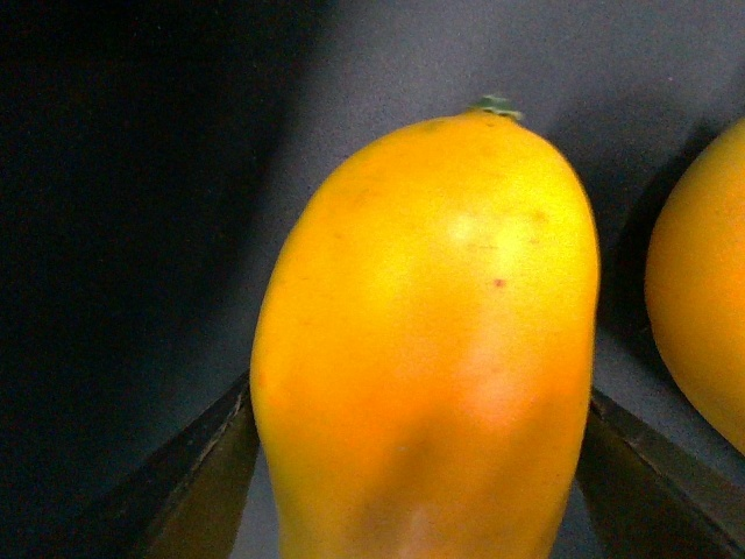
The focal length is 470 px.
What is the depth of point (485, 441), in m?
0.066
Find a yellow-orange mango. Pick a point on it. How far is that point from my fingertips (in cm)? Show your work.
Where the fingertips would meet: pixel (409, 389), depth ≈ 10.0 cm
Yellow-orange mango: pixel (432, 338), depth ≈ 6.5 cm
Ahead = object depth − fingertip depth = 6.5 − 10.0 = -3.5 cm
Right of the fingertips ≈ 0.0 cm
Down from the fingertips ≈ -1.5 cm
Total distance = √(ahead² + right² + down²) = √((-3.5)² + 0.0² + (-1.5)²) = 3.8 cm
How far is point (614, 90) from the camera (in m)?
0.105
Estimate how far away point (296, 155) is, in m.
0.117
